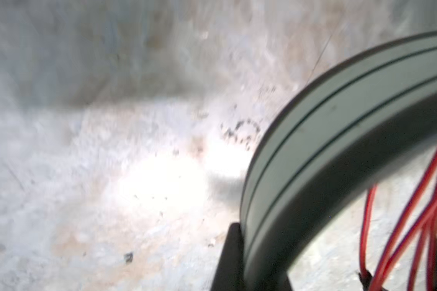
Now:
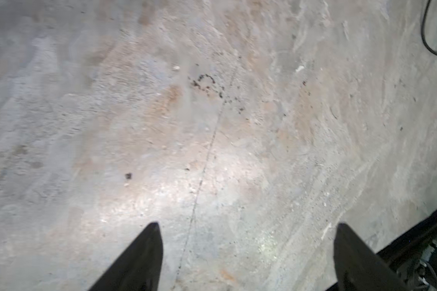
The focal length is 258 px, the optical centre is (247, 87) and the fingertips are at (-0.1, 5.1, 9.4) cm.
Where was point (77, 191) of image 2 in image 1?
[57, 277]
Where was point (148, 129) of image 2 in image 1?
[158, 196]
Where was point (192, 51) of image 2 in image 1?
[228, 87]
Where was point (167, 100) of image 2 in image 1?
[188, 157]
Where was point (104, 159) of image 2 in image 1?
[94, 237]
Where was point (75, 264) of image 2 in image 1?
out of view
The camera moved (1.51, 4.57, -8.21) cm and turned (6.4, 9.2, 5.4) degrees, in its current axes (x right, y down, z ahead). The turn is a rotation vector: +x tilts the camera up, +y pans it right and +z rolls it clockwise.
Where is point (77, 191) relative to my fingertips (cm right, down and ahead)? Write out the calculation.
Same point in image 1: (57, 277)
Lens distortion: small
Corrected for the turn = (57, 277) rotated by (-6.4, -9.2, -5.4) degrees = (-17, 386)
Parallax in y = 386 - 191 = 195 px
Pixels from centre = 386 - 87 = 299 px
Depth = (focal length * move down - pixels from centre * move ahead) / parallax = (258 * 4.57 - 299 * (-8.21)) / 195 = (1179.06 - (-2454.79)) / 195 = 3633.85 / 195 = 18.6 cm
Right of the camera ≈ -12.2 cm
Down from the camera ≈ 7.0 cm
From the fingertips = (right, down, depth) - fingertips = (-12.2, 7.0, 18.6) - (-0.1, 5.1, 9.4) = (-12.1, 1.9, 9.2) cm
Between the fingers? no
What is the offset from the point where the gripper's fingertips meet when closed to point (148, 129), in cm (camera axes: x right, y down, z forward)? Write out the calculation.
Same point in image 1: (158, 196)
Lens distortion: small
Corrected for the turn = (158, 196) rotated by (-6.4, -9.2, -5.4) degrees = (115, 253)
Parallax in y = 253 - 129 = 124 px
Pixels from centre = 253 - 87 = 166 px
Depth = (focal length * move down - pixels from centre * move ahead) / parallax = (258 * 4.57 - 166 * (-8.21)) / 124 = (1179.06 - (-1362.86)) / 124 = 2541.92 / 124 = 20.5 cm
Right of the camera ≈ -7.9 cm
Down from the camera ≈ 3.1 cm
From the fingertips = (right, down, depth) - fingertips = (-7.9, 3.1, 20.5) - (-0.1, 5.1, 9.4) = (-7.8, -2.0, 11.1) cm
Between the fingers? no
